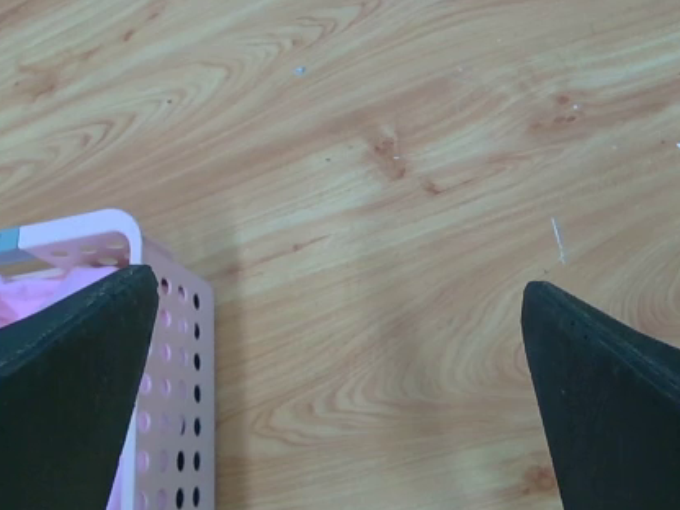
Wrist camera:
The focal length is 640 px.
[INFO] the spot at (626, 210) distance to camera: 0.290 meters
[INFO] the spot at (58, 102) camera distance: 0.423 meters
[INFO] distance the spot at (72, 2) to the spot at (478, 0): 0.292 meters
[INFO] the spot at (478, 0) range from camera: 0.345 meters
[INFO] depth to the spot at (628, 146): 0.298 meters
